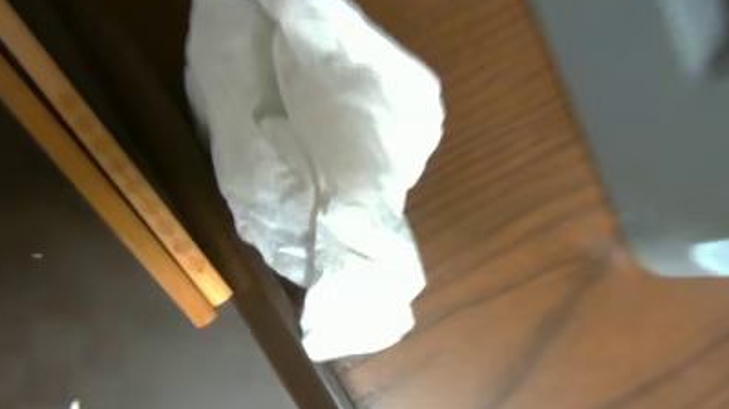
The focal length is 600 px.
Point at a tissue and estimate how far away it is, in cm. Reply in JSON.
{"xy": [313, 95], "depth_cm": 16.4}
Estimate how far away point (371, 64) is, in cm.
17.0
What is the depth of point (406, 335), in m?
0.209
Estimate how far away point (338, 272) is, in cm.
17.5
